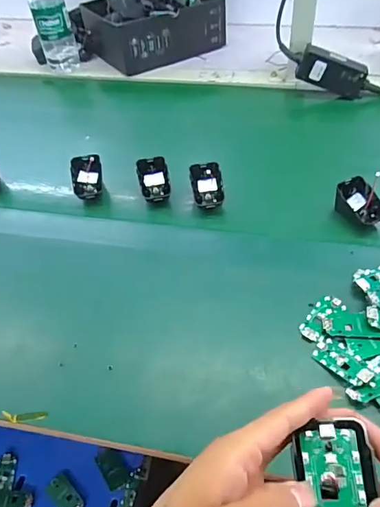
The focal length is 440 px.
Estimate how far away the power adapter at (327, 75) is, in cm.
75.5
